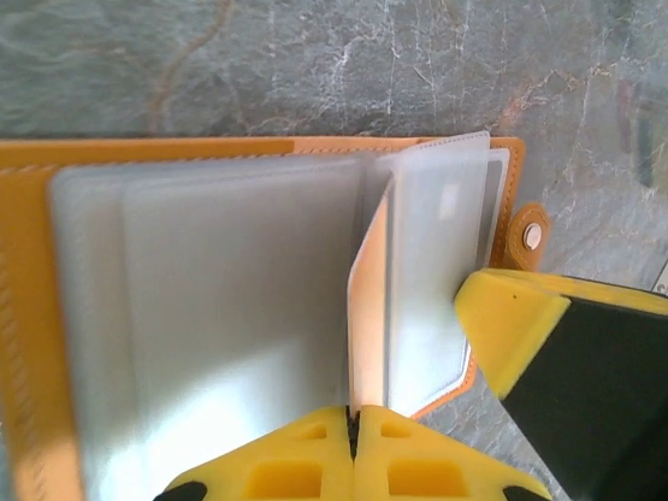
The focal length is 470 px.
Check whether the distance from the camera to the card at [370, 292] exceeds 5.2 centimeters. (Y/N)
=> Y
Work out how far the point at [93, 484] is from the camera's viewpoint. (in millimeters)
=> Roughly 93 millimeters
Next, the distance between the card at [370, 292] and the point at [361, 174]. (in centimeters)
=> Roughly 3.2 centimeters
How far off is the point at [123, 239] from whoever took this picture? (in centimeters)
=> Roughly 8.2 centimeters
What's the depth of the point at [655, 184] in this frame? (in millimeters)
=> Roughly 311 millimeters
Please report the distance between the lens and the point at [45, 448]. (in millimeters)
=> Roughly 85 millimeters
